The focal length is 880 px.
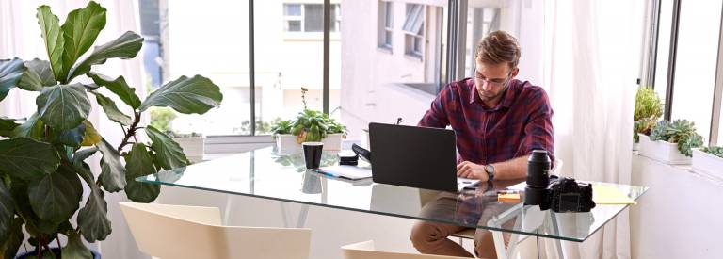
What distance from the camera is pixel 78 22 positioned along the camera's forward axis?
3.12m

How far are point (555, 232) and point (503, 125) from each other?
108cm

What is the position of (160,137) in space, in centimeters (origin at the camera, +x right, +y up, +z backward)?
(-76, -3, -334)

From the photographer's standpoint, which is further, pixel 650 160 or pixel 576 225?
pixel 650 160

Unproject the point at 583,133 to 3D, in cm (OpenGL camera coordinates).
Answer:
(107, -2, -425)

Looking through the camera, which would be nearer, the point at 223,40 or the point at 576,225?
the point at 576,225

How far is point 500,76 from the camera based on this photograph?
335 cm

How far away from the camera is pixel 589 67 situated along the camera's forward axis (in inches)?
165

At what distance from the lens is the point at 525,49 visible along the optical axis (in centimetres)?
438

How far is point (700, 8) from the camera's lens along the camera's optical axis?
14.1 ft

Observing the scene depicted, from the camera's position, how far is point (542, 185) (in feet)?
8.81

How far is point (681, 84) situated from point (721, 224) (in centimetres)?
101

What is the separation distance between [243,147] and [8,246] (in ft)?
5.32

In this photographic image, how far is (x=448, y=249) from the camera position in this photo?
3.41 meters

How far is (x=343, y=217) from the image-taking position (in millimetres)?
4359

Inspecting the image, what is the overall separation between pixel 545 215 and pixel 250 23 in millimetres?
2292

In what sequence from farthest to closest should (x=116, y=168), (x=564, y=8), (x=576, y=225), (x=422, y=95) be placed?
1. (x=422, y=95)
2. (x=564, y=8)
3. (x=116, y=168)
4. (x=576, y=225)

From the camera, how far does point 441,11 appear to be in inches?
189

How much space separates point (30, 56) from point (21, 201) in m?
0.92

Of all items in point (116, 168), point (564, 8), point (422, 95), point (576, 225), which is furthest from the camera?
point (422, 95)

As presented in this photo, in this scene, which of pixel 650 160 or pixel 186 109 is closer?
pixel 186 109

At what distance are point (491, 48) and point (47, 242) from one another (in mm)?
1810

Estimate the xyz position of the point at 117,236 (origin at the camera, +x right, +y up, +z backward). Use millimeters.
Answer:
(-1109, -487, -4016)
